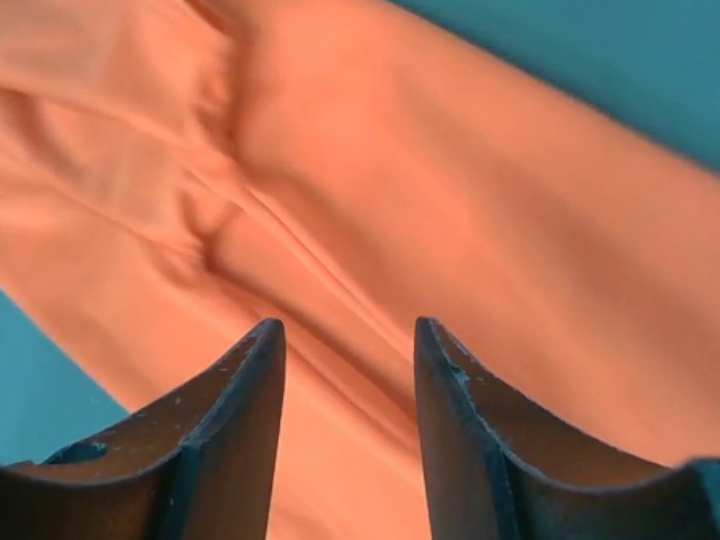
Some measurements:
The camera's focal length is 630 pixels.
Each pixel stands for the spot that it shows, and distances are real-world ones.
(1) How distant is the spot at column 224, row 527 from the spot at column 628, row 187? Roughly is fine.
Solution: Approx. 7 inches
(2) How distant is the spot at column 487, row 165 from the spot at column 656, row 211? Roughly is fine.
Solution: Approx. 2 inches
(3) How distant is the spot at column 488, row 44 from the spot at column 698, row 365? Roughly is fine.
Solution: Approx. 5 inches
